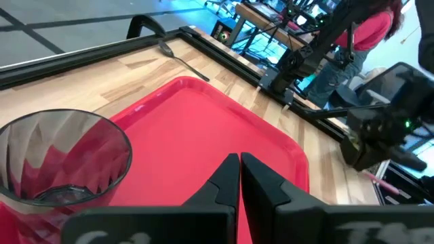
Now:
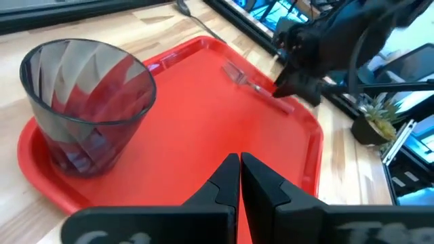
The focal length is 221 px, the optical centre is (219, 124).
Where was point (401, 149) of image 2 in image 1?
[389, 167]
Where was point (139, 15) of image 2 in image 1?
[124, 61]
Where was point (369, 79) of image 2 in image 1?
[352, 98]
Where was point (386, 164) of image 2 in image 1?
[376, 184]
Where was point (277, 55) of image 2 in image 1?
[259, 86]
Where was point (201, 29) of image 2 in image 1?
[185, 68]
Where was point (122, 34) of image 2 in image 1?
[107, 82]
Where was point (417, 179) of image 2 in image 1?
[409, 196]
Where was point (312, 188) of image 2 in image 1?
hidden
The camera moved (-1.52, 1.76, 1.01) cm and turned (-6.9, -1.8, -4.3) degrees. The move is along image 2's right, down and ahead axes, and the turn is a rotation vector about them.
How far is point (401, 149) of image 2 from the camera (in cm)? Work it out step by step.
Same point in image 1: (389, 167)
Lens distortion: small
Without the rotation = (389, 167) rotated by (6.9, 1.8, 4.3) degrees = (394, 153)
Parallax in x = 394 - 401 = -7 px, too small to triangulate
Depth ≈ 69.2 cm
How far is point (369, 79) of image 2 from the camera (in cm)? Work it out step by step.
Same point in image 1: (352, 98)
Lens distortion: small
Without the rotation = (352, 98) rotated by (6.9, 1.8, 4.3) degrees = (367, 81)
Parallax in x = 367 - 369 = -2 px, too small to triangulate
Depth ≈ 230.4 cm
